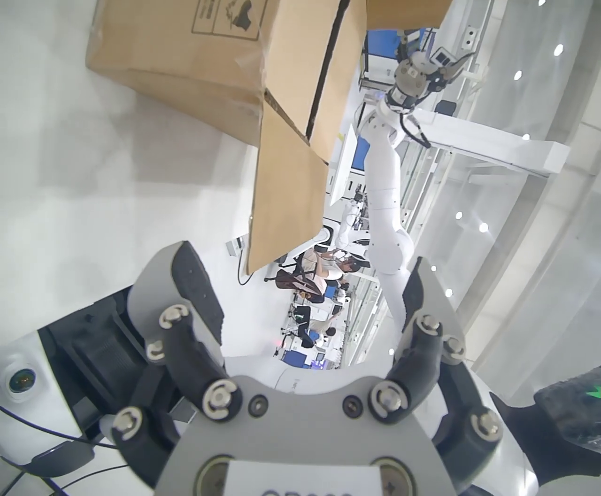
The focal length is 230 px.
**Question:** Not the pixel distance, the real one: how far is the surface at x=416, y=472 from the surface at x=505, y=27, in centimetres? Digits only.
**Answer:** 789.7

**Question:** If you measured straight from the surface at x=411, y=158 to the surface at x=177, y=36 with a ruler, what would you get, in centimetres? Digits only.
**Answer:** 774.4

**Question:** Which of the surface at x=496, y=100 and the surface at x=177, y=36 is the camera farther from?
**Answer:** surface at x=496, y=100

**Question:** Can you tell if the surface at x=416, y=472 is closer to the camera than the surface at x=505, y=27? (Y/N)
**Answer:** Y.

**Question:** What's the distance to the surface at x=411, y=158 from the camera position, in centimetres? Digits only.
**Answer:** 669.3

**Question:** Let me know the depth of the surface at x=337, y=485. Use centimetres. Digits only.
**Answer:** 4.3

**Question:** Find the depth of the surface at x=187, y=359. Use centimetres. Digits only.
**Answer:** 6.7

